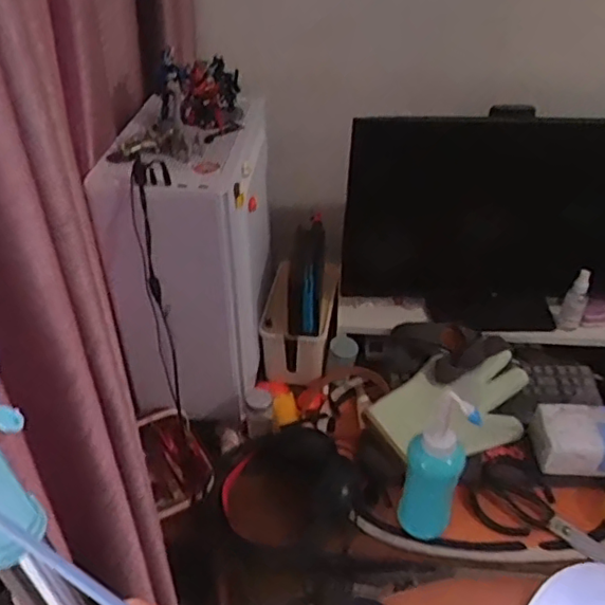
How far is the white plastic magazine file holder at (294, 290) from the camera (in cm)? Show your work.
Opposite edges: (316, 215), (285, 382)
Actual size ≈ 30.1 cm
Size in pixels = √((316 − 285)² + (382 − 215)²) = 170 px
Focal length ≈ 620 px
Depth = focal length × actual size ÷ size in pixels = 620 × 30.1 ÷ 170 = 109.8 cm
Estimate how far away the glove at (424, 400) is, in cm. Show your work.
Opposite edges: (367, 407), (523, 389)
Actual size ≈ 24.6 cm
Size in pixels = √((523 − 367)² + (407 − 389)²) = 157 px
Depth = focal length × actual size ÷ size in pixels = 620 × 24.6 ÷ 157 = 97.1 cm
